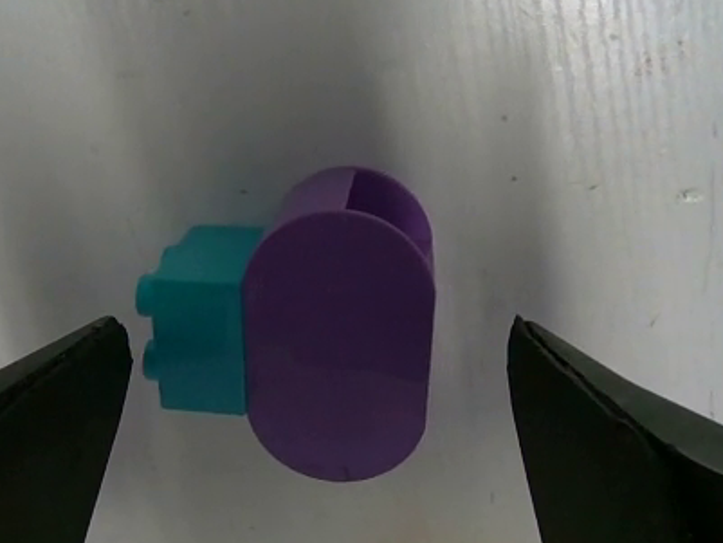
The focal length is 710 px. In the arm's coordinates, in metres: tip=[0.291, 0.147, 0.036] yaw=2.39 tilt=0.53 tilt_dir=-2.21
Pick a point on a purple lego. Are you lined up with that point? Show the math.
Purple lego: at (339, 276)
Going straight down, the gripper lands at: (316, 334)
Gap right in the image ≈ 0.005 m
Gap up in the image ≈ 0.016 m
Image right, in the arm's axes = (cos(yaw), sin(yaw)) = (cos(2.39), sin(2.39)) = (-0.731, 0.683)
Image up, in the arm's axes = (-sin(yaw), cos(yaw)) = (-0.683, -0.731)
Move = gap right × image right + gap up × image up = 0.005 × (-0.731, 0.683) + 0.016 × (-0.683, -0.731) = (-0.015, -0.008) m
Goal = tip + move = (0.291, 0.147) + (-0.015, -0.008) = (0.276, 0.139) m
Distance to move = √((-0.015)² + (-0.008)²) = 0.017 m
Lined up (within 0.02 m)? 0.017 < 0.02, so yes
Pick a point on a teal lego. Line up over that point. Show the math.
Teal lego: at (192, 298)
Going straight down, the gripper lands at: (316, 334)
Gap right in the image ≈ -0.025 m
Gap up in the image ≈ 0.009 m
Image right, in the arm's axes = (cos(yaw), sin(yaw)) = (cos(2.39), sin(2.39)) = (-0.731, 0.683)
Image up, in the arm's axes = (-sin(yaw), cos(yaw)) = (-0.683, -0.731)
Move = gap right × image right + gap up × image up = -0.025 × (-0.731, 0.683) + 0.009 × (-0.683, -0.731) = (0.012, -0.024) m
Goal = tip + move = (0.291, 0.147) + (0.012, -0.024) = (0.303, 0.123) m
Distance to move = √(0.012² + (-0.024)²) = 0.027 m
Already lined up (within 0.02 m)? 0.027 ≥ 0.02, so no
